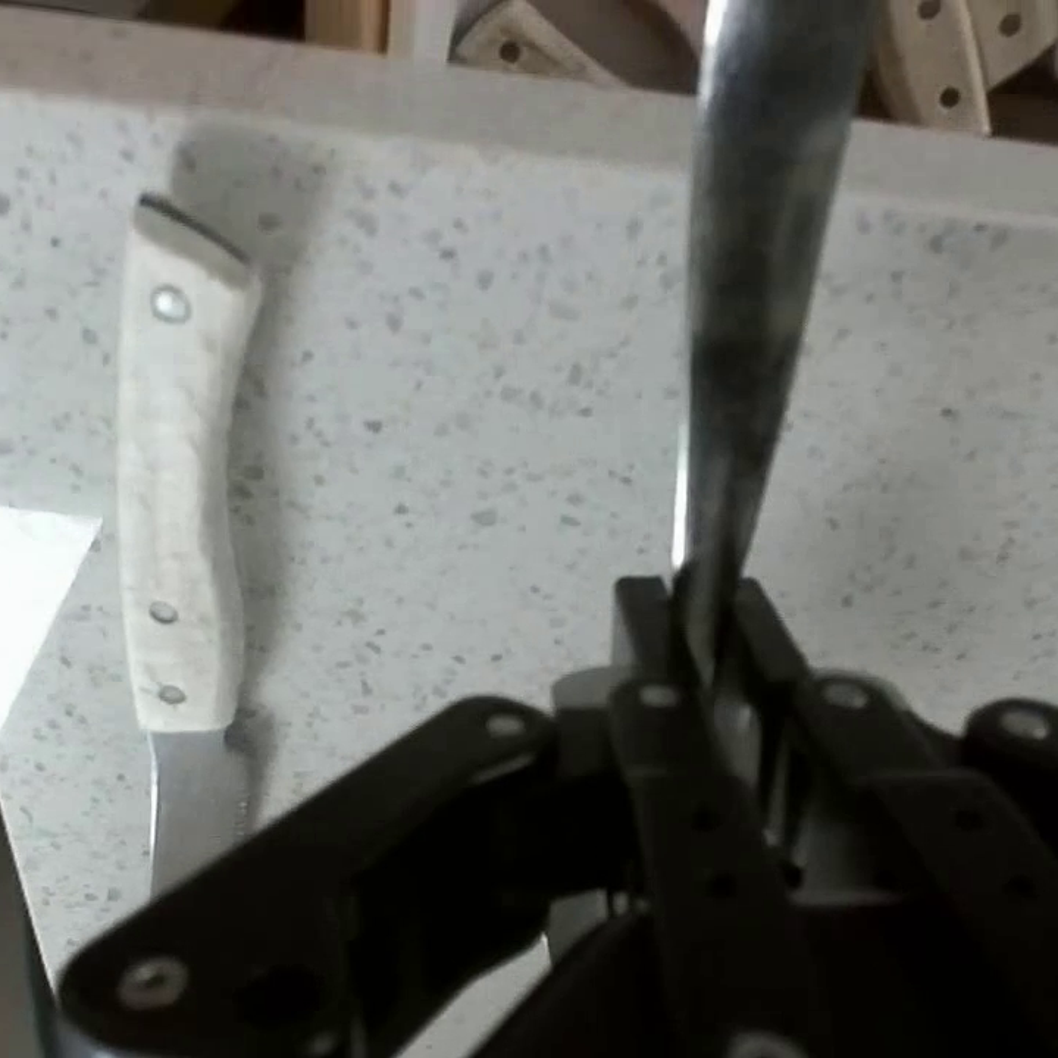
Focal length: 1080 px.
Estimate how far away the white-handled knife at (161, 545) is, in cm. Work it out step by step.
True size ≈ 2.1 cm
Endpoints: (117, 544), (234, 547)
Apparent size = √((234 − 117)² + (547 − 544)²) = 117 px
Distance = focal length × true size ÷ apparent size = 1080 × 2.1 ÷ 117 = 19.4 cm
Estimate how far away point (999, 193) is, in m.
0.171
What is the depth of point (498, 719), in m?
0.119
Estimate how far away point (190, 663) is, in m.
0.217
